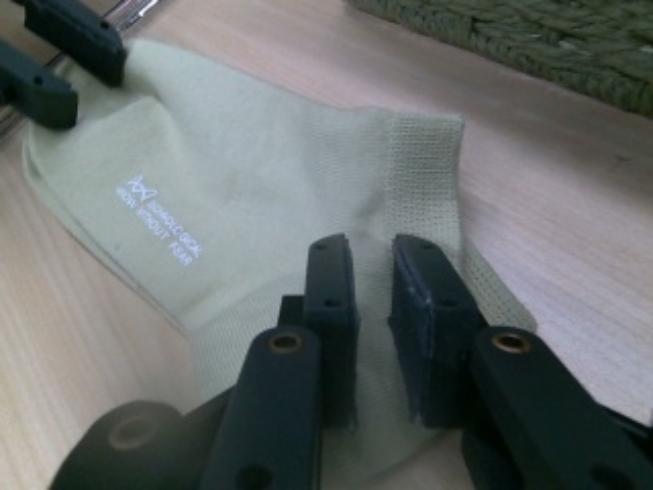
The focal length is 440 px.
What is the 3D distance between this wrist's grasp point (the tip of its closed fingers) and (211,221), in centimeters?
5.0

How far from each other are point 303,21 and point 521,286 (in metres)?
0.13

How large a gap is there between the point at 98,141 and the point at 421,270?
0.14 m

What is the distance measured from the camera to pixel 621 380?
9.2 cm

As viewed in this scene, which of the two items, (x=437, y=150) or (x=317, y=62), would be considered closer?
(x=437, y=150)

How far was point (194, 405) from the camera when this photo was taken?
103 millimetres

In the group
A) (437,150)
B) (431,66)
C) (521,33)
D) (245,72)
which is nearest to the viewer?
(437,150)

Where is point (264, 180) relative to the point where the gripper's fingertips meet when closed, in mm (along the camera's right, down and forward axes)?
(-28, -27, 17)

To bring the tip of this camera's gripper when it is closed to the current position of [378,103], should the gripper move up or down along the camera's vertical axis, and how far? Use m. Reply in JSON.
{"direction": "up", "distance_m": 0.055}

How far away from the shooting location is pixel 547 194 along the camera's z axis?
115 millimetres

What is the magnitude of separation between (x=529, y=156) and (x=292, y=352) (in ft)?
0.30

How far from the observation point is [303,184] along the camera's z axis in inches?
4.76

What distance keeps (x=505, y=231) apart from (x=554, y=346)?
0.03 meters

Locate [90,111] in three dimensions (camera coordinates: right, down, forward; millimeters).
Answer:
(-96, -54, 180)

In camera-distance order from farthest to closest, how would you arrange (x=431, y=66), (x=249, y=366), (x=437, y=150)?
(x=431, y=66)
(x=437, y=150)
(x=249, y=366)

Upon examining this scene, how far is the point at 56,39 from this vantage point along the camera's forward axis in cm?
17.5

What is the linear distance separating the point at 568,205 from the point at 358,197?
0.178 ft

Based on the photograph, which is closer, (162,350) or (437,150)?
(437,150)

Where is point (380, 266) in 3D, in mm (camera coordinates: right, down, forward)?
(12, 5, 100)

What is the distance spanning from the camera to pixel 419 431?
0.291ft

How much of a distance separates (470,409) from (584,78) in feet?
0.32

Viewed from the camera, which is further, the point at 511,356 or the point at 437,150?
the point at 437,150

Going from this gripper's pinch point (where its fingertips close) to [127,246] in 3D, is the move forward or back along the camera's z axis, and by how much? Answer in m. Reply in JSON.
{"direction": "forward", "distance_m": 0.034}

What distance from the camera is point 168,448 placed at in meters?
0.05

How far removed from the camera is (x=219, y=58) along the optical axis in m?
0.18

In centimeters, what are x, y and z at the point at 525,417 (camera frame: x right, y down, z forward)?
(2.4, 2.1, 5.3)

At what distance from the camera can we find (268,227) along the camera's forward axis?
0.12 metres
